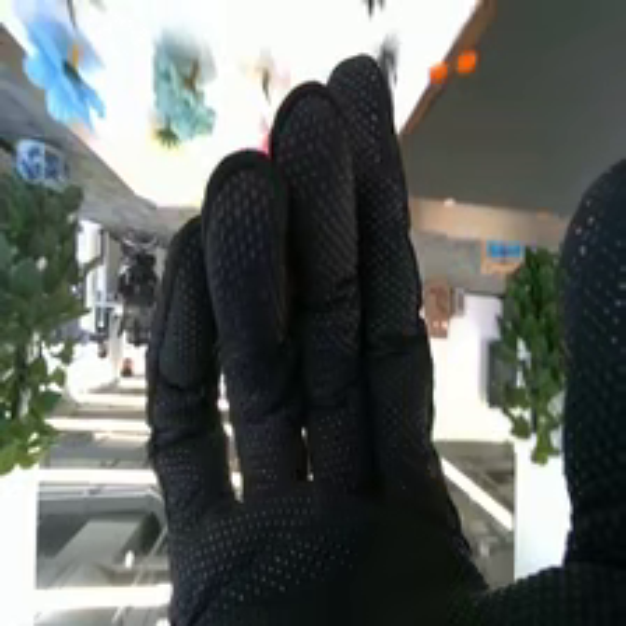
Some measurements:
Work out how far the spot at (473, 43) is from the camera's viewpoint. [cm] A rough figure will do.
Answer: Approx. 21 centimeters
